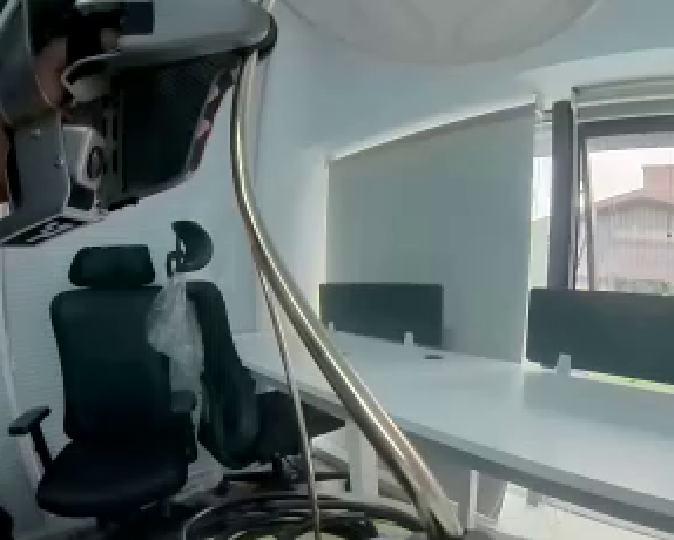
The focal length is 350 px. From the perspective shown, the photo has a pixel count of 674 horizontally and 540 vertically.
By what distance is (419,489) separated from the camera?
8.8 cm

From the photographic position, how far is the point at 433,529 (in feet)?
0.270

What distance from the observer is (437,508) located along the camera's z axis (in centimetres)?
8.4

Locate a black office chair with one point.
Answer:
(118, 402)

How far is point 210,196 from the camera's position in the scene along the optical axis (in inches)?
58.10

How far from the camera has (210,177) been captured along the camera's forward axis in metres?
1.475

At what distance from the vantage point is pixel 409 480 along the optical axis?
9.0 cm

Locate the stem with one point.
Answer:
[315,355]
